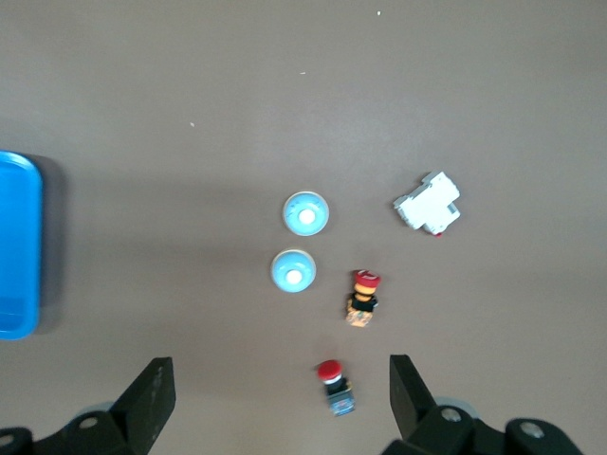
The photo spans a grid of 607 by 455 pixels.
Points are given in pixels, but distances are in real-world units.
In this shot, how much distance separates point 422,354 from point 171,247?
0.41m

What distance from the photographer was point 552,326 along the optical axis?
0.57m

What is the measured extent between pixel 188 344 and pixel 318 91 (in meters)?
0.42

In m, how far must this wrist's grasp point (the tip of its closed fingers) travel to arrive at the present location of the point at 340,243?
0.38

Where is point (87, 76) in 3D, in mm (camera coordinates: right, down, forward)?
(-291, -204, 485)

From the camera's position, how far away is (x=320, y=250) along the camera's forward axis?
0.54 m

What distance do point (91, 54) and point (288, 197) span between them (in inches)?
12.68

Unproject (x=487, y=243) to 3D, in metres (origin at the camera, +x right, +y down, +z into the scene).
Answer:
(0.268, 0.021, 0.540)

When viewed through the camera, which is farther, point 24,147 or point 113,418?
point 24,147

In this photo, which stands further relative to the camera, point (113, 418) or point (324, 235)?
point (324, 235)

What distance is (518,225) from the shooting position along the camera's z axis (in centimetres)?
53.7

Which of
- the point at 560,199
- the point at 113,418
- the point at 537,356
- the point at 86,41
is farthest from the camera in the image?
the point at 537,356

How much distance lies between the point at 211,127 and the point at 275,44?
140mm

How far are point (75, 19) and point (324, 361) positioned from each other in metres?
0.59

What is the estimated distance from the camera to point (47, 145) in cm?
50.0

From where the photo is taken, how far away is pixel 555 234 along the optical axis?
541mm

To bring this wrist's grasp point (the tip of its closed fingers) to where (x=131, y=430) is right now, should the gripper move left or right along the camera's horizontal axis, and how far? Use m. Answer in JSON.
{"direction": "left", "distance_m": 0.044}

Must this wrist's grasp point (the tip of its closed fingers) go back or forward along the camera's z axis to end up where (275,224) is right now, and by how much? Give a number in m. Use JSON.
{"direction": "forward", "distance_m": 0.365}

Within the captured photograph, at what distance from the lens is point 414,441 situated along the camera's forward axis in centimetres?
9.0

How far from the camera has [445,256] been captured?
0.54 metres

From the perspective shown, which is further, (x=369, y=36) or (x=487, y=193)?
(x=487, y=193)

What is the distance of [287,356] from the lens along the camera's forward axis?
565 mm

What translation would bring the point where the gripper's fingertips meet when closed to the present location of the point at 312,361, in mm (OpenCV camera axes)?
(21, 146, 403)

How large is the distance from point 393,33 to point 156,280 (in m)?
0.48

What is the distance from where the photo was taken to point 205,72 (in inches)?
19.22

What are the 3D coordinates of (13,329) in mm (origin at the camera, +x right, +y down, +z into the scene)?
(-415, 143, 516)

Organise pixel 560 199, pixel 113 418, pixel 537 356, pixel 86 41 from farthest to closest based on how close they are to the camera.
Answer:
pixel 537 356, pixel 560 199, pixel 86 41, pixel 113 418
